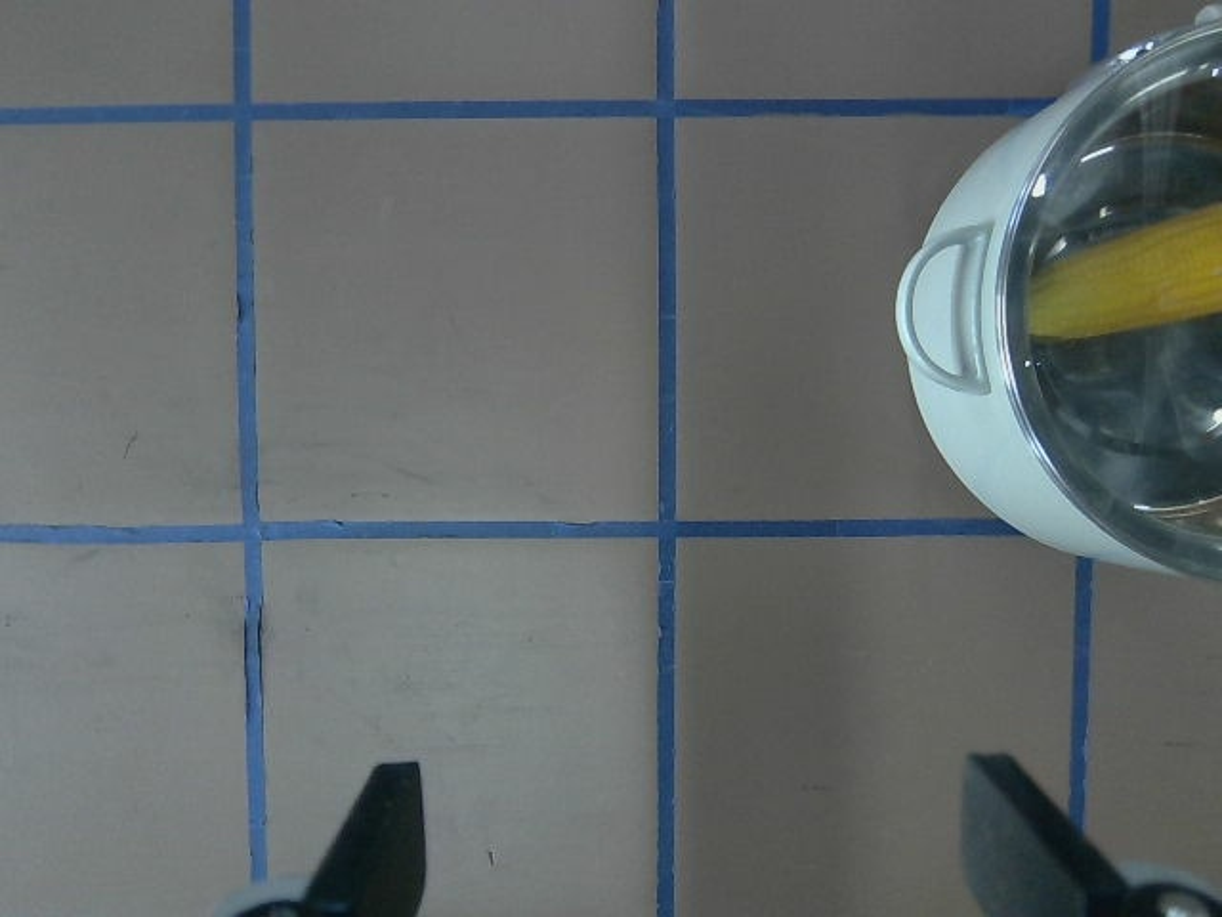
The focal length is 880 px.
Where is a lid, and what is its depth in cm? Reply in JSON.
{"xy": [1114, 256], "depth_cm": 42.0}
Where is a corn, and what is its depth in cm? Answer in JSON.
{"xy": [1148, 277], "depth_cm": 41.4}
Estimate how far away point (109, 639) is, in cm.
51.5
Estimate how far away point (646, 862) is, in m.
0.518
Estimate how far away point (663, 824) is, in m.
0.517
